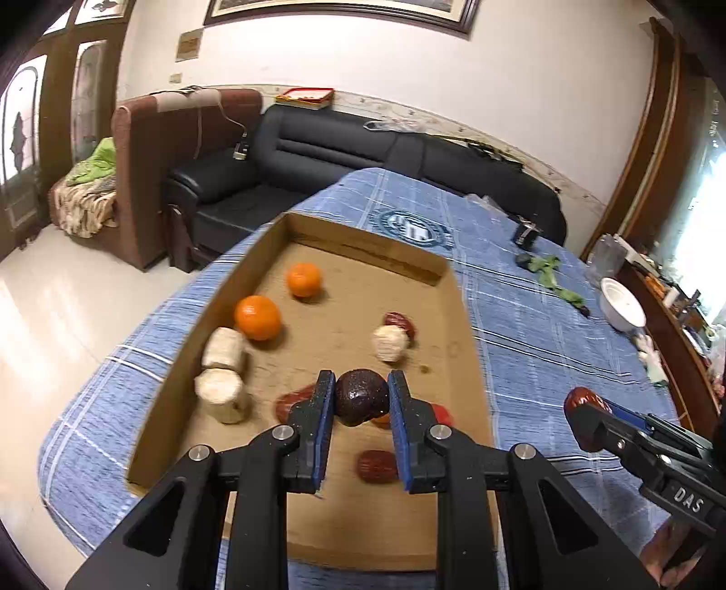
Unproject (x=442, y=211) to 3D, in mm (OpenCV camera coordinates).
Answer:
(177, -205, 570)

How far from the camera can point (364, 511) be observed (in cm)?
13.4

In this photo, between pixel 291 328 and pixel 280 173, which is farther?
pixel 280 173

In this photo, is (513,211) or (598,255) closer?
(598,255)

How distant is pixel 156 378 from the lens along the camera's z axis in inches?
6.05

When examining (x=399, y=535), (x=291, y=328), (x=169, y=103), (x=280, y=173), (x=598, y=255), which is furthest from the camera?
(x=280, y=173)

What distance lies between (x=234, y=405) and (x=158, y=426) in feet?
0.17

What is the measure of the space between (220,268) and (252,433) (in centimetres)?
17.5

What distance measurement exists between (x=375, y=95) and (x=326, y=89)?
0.29 meters

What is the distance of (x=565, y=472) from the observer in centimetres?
17.3

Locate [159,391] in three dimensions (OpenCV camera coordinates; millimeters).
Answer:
(-112, 48, 120)

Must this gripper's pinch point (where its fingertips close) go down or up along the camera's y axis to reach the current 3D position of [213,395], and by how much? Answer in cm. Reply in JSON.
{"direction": "down", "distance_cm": 1.9}

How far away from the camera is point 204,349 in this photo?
170 millimetres

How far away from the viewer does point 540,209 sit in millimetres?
1184

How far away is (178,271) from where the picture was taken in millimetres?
1279

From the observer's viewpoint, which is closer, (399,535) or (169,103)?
(399,535)

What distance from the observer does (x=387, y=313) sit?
0.818ft

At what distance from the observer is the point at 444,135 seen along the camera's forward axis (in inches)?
50.60

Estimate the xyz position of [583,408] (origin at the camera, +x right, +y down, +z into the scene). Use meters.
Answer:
(0.126, 0.058, 0.113)

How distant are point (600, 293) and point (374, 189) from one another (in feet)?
2.01

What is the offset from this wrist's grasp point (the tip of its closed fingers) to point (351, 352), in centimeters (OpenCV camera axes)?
(-0.8, 0.3, 9.3)

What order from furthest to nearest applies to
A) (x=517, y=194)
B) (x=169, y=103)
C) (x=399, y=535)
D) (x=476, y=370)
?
(x=517, y=194)
(x=169, y=103)
(x=476, y=370)
(x=399, y=535)

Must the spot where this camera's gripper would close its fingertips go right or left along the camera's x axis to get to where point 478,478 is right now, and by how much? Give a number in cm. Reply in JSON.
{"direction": "right", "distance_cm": 3.0}

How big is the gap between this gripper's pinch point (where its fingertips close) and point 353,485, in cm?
7.7

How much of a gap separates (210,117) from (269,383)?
1.53m

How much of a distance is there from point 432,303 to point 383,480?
0.666 feet

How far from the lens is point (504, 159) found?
125.0 cm
